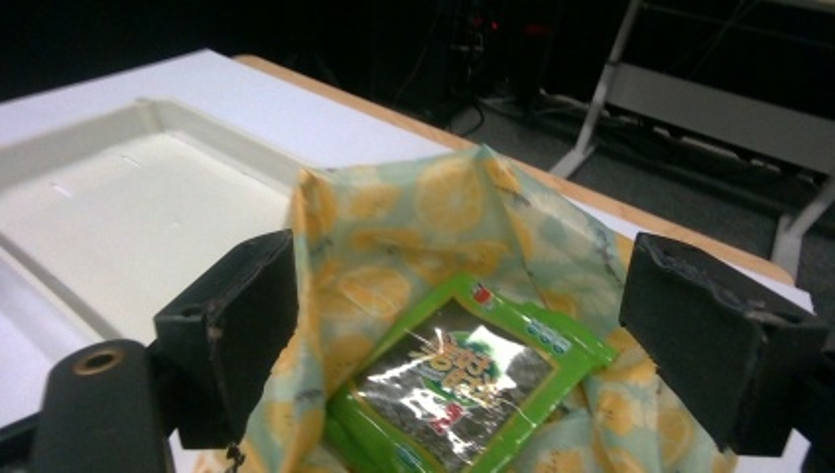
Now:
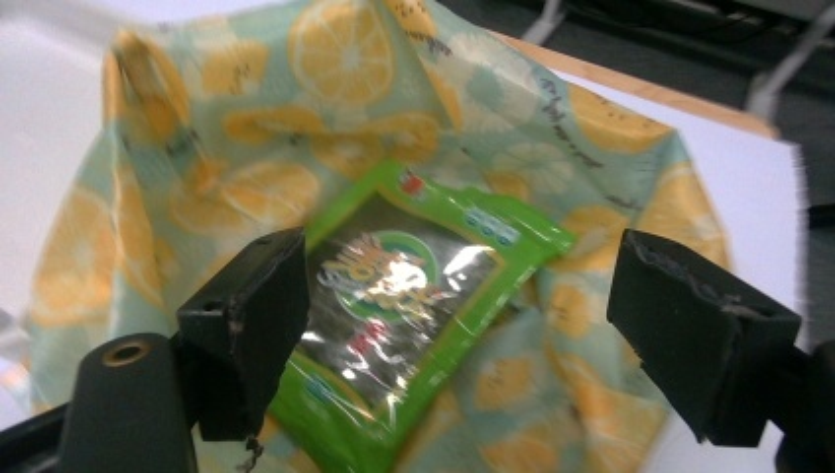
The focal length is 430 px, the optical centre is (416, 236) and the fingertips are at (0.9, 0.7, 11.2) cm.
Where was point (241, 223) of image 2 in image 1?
[353, 313]
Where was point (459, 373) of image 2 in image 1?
[520, 458]
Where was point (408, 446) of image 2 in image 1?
out of view
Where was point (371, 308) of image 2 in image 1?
[449, 394]
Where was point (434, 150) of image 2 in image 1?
[494, 267]
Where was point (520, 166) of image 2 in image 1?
[573, 290]
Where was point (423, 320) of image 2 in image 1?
[492, 408]
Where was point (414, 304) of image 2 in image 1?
[485, 394]
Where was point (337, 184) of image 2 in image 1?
[423, 288]
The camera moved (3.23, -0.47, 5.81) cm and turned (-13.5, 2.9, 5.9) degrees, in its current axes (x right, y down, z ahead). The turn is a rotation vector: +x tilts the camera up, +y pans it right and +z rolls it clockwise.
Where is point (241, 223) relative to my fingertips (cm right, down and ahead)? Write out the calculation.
In image 1: (353, 313)
Lens distortion: small
Corrected for the turn = (353, 313) rotated by (13.5, -2.9, -5.9) degrees = (335, 218)
Shift in x = 335 - 241 = 94 px
Pixels from centre = 335 - 416 = -81 px
Depth = (focal length * move right - pixels from centre * move ahead) / shift = (430 * 3.23 - (-81) * 5.81) / 94 = (1388.9 - (-470.61)) / 94 = 1859.51 / 94 = 19.8 cm
Right of the camera = (x - centre x) * depth / focal length = (241 - 416) * 19.8 / 430 = -8.1 cm
Down from the camera = (y - centre y) * depth / focal length = (223 - 236) * 19.8 / 430 = -0.6 cm
From the fingertips = (right, down, depth) - fingertips = (-8.1, -0.6, 19.8) - (0.9, 0.7, 11.2) = (-9.0, -1.3, 8.6) cm
Between the fingers? no
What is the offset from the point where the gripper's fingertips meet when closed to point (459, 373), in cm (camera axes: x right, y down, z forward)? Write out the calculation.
In image 1: (520, 458)
Lens distortion: small
Corrected for the turn = (520, 458) rotated by (13.5, -2.9, -5.9) degrees = (505, 331)
Shift in x = 505 - 459 = 46 px
Pixels from centre = 505 - 416 = 89 px
Depth = (focal length * move right - pixels from centre * move ahead) / shift = (430 * 3.23 - 89 * 5.81) / 46 = (1388.9 - 517.09) / 46 = 871.81 / 46 = 19.0 cm
Right of the camera = (x - centre x) * depth / focal length = (459 - 416) * 19.0 / 430 = 1.9 cm
Down from the camera = (y - centre y) * depth / focal length = (373 - 236) * 19.0 / 430 = 6.1 cm
From the fingertips = (right, down, depth) - fingertips = (1.9, 6.1, 19.0) - (0.9, 0.7, 11.2) = (1.0, 5.4, 7.8) cm
Between the fingers? no
